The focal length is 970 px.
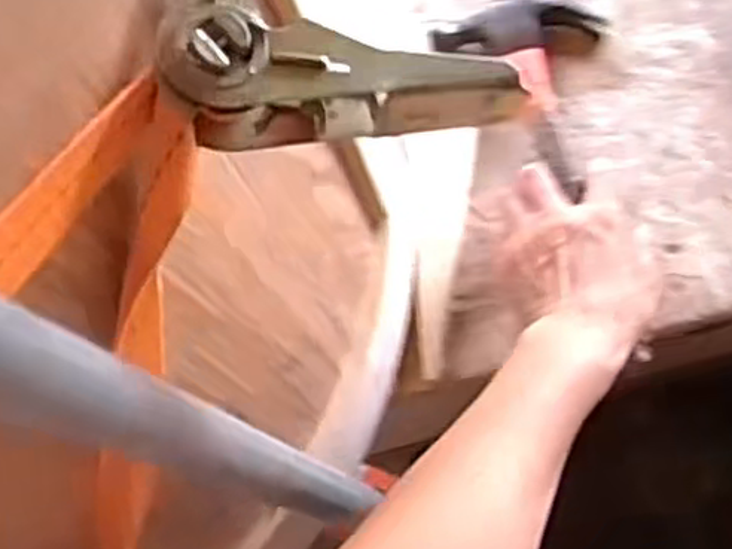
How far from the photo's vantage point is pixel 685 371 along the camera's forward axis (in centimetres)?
123.8

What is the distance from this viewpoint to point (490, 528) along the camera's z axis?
17.35 inches

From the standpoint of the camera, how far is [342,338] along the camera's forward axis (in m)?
0.54

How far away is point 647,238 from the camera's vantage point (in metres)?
0.63

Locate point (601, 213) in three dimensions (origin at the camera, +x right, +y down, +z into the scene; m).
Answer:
(0.146, -0.038, 0.584)

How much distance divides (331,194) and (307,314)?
60 mm

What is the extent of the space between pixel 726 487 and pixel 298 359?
0.97m

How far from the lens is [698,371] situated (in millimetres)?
1237

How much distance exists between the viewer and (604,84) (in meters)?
0.69

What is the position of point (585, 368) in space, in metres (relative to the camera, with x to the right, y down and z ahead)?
(0.119, 0.051, 0.515)

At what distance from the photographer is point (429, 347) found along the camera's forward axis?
0.63m

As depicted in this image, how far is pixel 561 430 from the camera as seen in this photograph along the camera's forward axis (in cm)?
50.0

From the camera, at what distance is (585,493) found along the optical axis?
4.226 ft

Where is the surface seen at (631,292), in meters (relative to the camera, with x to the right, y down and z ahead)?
(0.159, 0.011, 0.565)
